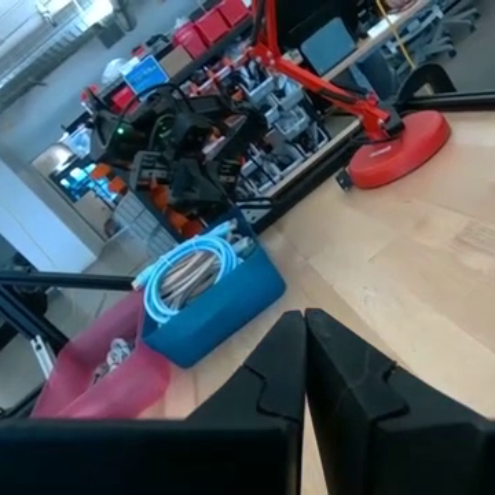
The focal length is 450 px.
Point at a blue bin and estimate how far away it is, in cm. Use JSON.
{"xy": [245, 293], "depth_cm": 52.3}
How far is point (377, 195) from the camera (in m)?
0.58
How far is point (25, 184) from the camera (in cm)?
492.5
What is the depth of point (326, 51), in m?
2.29
